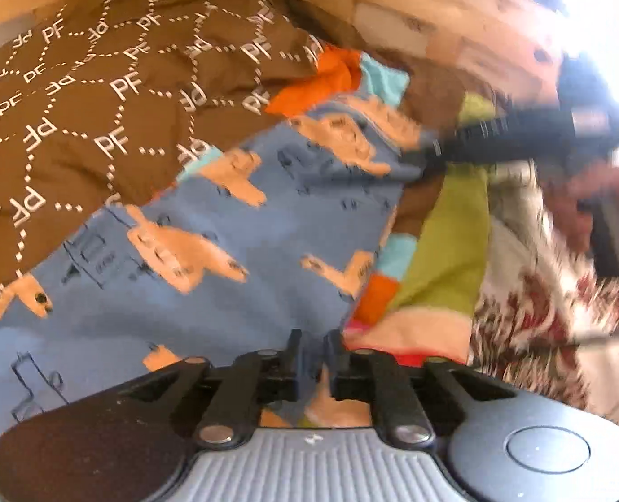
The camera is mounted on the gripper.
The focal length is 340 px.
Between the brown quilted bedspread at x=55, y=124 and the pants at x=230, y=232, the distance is 0.190 m.
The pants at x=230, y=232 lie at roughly 0.226 m from the camera.
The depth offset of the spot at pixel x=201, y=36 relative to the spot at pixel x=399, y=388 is 0.237 m.
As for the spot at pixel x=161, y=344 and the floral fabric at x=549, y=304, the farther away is the floral fabric at x=549, y=304.
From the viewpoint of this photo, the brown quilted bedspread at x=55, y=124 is 0.208 m away.
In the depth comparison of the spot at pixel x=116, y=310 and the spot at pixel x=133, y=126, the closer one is the spot at pixel x=116, y=310.
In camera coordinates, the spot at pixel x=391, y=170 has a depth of 0.282 m.
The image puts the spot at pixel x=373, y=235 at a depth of 0.249 m.
